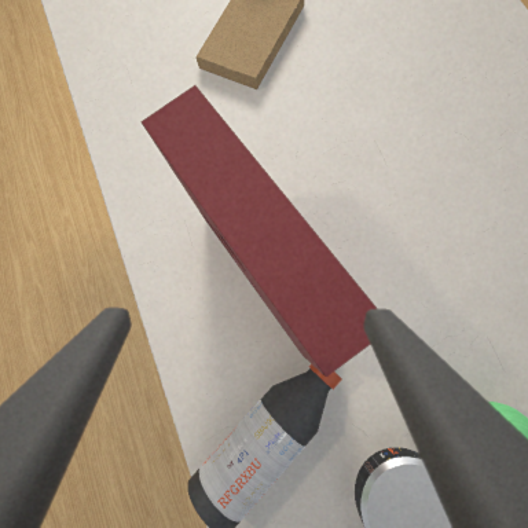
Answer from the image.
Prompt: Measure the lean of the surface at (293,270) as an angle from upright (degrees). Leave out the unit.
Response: 90

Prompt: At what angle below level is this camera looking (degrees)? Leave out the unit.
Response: 77

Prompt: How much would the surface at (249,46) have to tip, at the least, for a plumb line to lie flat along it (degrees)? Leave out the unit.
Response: 90

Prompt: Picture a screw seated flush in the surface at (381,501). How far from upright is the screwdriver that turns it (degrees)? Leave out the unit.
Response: 0

